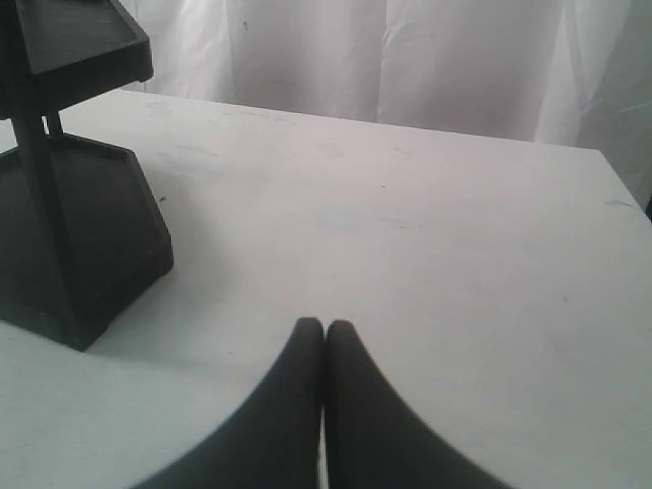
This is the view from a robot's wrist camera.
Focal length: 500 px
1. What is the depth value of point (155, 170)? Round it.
53cm
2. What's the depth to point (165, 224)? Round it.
41cm
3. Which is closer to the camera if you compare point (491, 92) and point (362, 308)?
point (362, 308)
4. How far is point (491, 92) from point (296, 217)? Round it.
34cm
